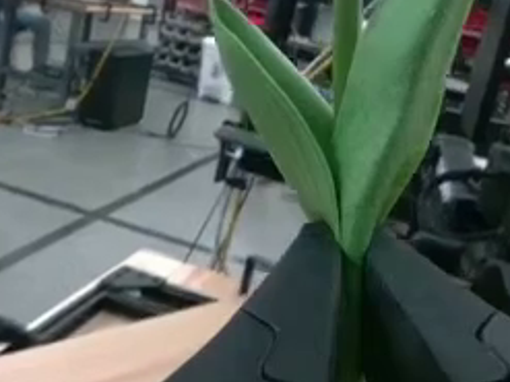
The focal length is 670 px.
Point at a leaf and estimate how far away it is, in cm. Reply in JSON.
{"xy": [389, 110], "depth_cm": 10.7}
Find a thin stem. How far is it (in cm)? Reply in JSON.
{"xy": [347, 29], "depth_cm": 11.7}
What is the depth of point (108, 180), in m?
3.721
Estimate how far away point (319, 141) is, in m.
0.110
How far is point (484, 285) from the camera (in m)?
0.496
